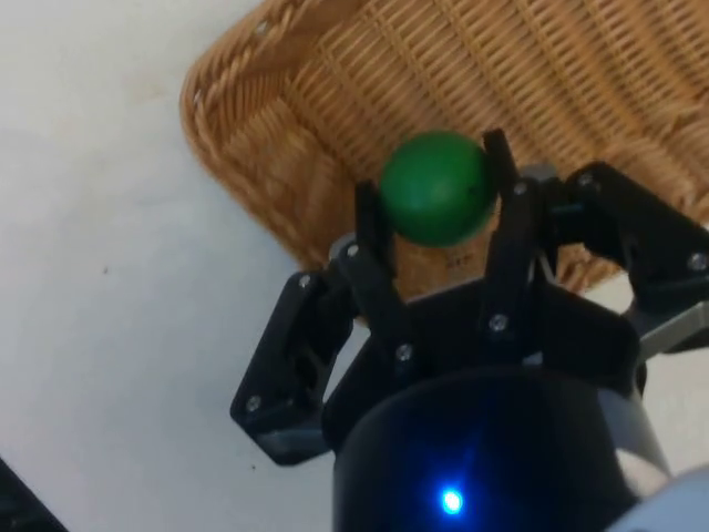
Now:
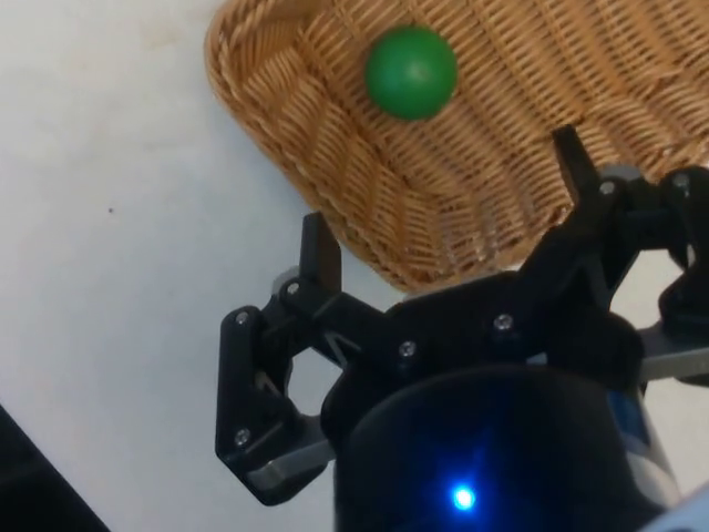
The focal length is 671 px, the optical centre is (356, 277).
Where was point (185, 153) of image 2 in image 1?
[177, 209]
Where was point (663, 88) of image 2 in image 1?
[683, 126]
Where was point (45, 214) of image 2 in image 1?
[40, 274]
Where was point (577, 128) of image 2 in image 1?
hidden
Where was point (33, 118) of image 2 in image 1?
[21, 178]
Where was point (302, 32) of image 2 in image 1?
[290, 81]
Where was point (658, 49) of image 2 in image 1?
[675, 84]
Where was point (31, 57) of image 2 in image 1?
[15, 118]
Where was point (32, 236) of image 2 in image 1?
[28, 297]
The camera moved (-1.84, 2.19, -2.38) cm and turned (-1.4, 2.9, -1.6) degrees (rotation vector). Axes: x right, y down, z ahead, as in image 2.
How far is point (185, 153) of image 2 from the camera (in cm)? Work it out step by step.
Match in image 1: (177, 209)
Lens distortion: small
Without the rotation = (177, 209) rotated by (1.4, -2.9, 1.6) degrees = (142, 186)
Shift in x = 142 - 185 = -43 px
Pixels from centre = 142 - 356 = -214 px
Depth = (focal length * move right - pixels from centre * move ahead) / shift = (671 * (-1.84) - (-214) * (-2.38)) / (-43) = (-1234.64 - 509.32) / (-43) = -1743.96 / (-43) = 40.6 cm
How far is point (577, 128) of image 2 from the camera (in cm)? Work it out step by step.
Match in image 1: hidden, so can't triangulate
Depth by eye: about 35.9 cm
